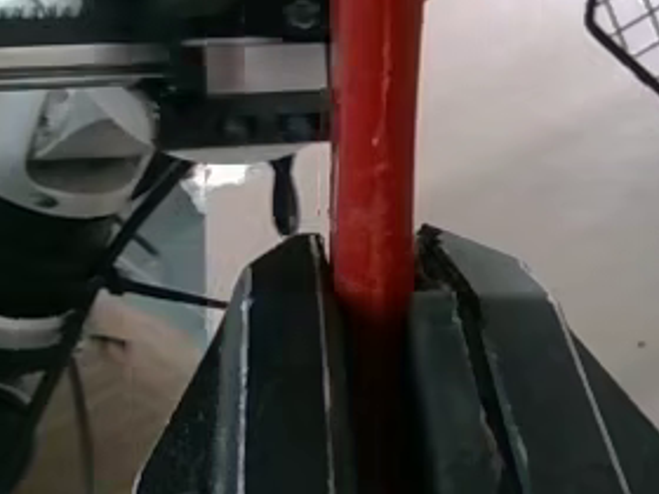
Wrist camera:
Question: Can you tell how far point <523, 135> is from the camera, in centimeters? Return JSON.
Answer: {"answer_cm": 41.5}

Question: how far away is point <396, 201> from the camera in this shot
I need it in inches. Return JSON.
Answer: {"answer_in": 3.1}

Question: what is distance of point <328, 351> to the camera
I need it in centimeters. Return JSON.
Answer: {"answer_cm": 7.4}

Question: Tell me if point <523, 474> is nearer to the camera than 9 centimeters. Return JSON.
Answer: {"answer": true}

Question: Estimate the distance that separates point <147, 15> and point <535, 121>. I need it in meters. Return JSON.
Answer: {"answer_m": 0.303}

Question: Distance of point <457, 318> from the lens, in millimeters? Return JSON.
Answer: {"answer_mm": 80}

